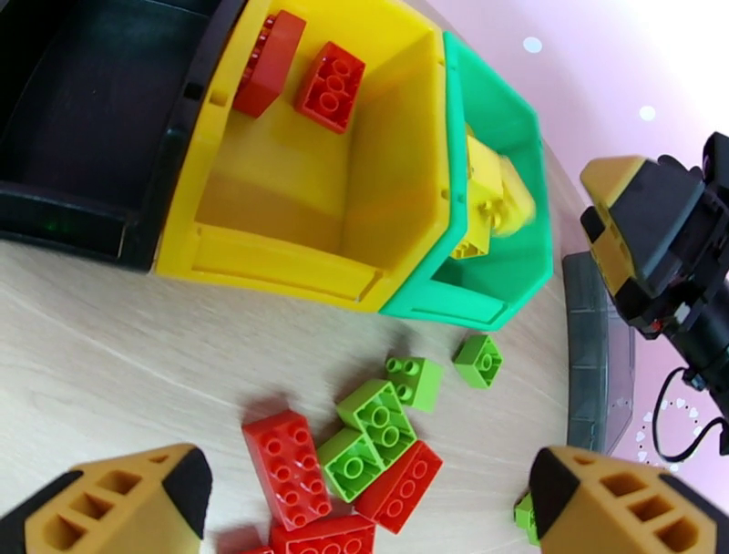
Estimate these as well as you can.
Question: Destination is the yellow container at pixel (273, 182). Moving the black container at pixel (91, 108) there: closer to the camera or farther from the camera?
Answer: farther

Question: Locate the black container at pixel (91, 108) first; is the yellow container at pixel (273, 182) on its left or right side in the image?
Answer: right

